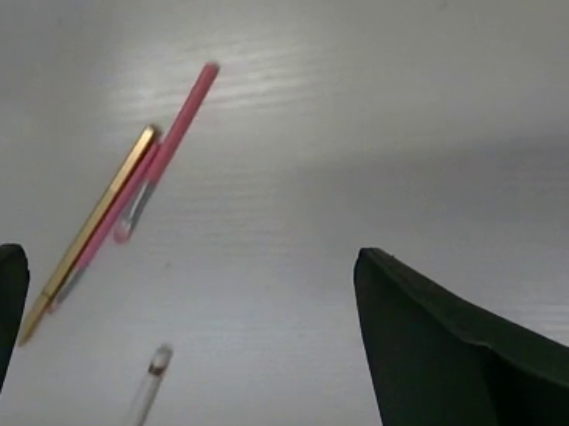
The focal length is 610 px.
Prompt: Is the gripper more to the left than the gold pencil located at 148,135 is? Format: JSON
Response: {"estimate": false}

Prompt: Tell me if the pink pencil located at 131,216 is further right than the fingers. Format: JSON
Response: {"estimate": false}

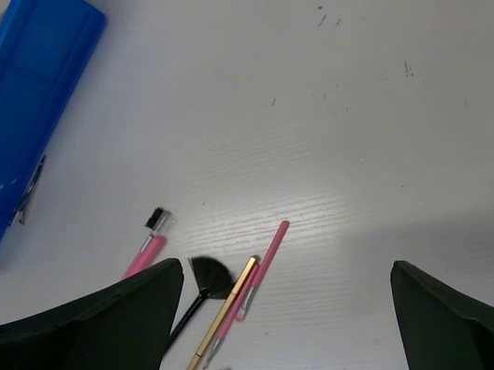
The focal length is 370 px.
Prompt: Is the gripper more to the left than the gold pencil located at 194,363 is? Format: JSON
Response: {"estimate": false}

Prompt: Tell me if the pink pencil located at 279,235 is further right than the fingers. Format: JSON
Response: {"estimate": false}

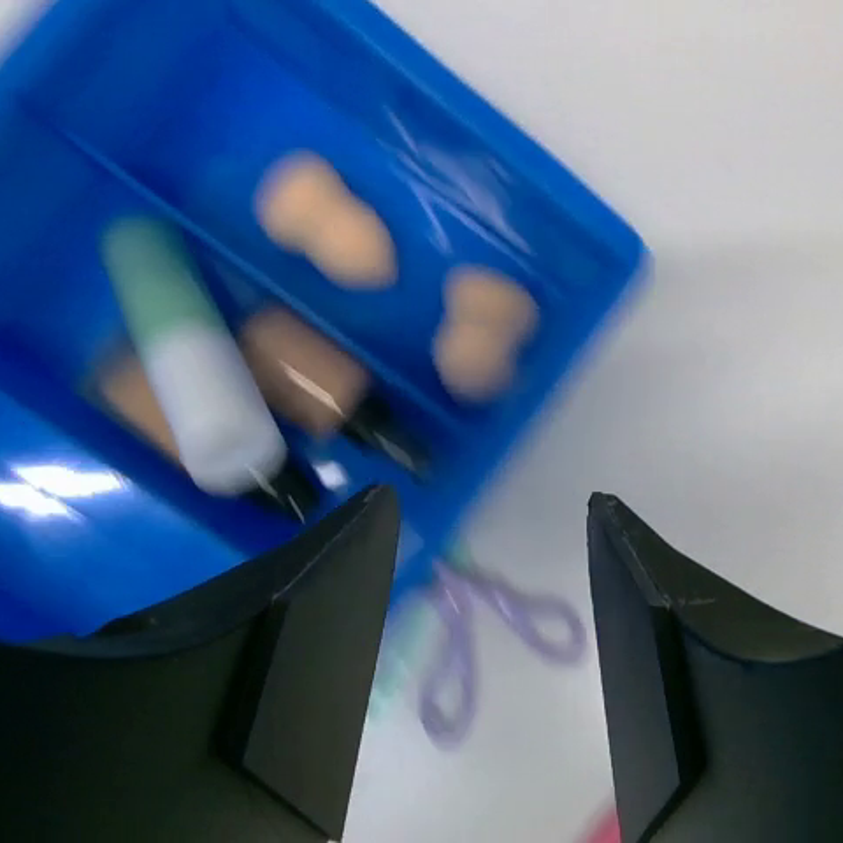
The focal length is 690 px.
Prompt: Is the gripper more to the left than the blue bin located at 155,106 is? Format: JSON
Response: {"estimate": false}

